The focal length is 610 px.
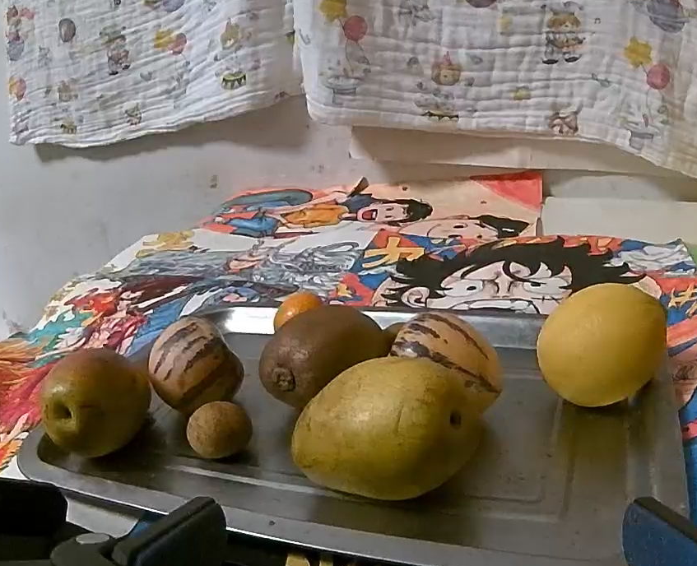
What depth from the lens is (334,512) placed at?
0.768 feet

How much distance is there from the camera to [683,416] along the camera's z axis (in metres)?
0.238

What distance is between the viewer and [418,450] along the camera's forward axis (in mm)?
205

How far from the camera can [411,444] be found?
20.5 cm

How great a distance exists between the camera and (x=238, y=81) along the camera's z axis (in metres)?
0.674

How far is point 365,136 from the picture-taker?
26.33 inches

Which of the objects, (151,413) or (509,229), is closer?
(151,413)

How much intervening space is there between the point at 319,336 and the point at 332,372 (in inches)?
0.72

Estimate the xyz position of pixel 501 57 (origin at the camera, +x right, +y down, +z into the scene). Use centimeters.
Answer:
(14.8, -23.2, 58.1)

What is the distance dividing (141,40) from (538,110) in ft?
1.648

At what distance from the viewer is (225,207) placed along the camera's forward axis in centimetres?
71.7

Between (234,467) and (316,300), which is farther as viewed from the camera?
(316,300)

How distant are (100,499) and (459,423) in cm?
15.3

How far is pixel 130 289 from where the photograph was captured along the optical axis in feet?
1.611

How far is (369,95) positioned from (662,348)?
435 mm

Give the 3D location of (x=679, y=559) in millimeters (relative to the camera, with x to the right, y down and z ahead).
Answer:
(59, 49, 91)

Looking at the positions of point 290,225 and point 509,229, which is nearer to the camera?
point 509,229
